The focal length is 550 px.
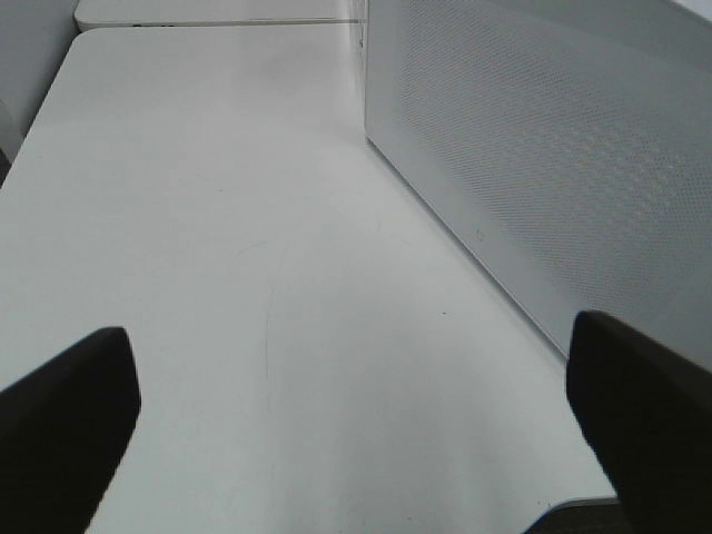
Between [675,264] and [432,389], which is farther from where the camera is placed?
[432,389]

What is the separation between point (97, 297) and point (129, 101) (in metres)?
0.256

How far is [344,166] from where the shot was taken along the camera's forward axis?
1.715 feet

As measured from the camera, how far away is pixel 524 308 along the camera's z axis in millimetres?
410

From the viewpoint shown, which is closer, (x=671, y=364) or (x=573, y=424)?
(x=671, y=364)

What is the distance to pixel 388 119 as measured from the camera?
1.598ft

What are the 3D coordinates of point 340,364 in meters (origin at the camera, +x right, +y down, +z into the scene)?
(-0.009, 0.086, 0.386)

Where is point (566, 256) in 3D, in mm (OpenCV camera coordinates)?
(134, 9, 347)

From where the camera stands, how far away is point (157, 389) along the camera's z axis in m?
0.374

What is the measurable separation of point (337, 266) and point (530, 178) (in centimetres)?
16.7

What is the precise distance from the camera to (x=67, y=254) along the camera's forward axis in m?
0.451

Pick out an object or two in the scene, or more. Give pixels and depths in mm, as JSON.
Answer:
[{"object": "perforated white microwave panel", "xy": [535, 167], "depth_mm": 342}]

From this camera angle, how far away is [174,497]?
0.330 m

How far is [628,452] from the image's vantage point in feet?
0.336

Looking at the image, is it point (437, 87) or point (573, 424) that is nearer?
point (573, 424)

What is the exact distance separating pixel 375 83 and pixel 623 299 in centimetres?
27.7

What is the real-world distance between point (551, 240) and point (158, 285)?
0.958ft

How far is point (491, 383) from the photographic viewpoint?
1.240 ft
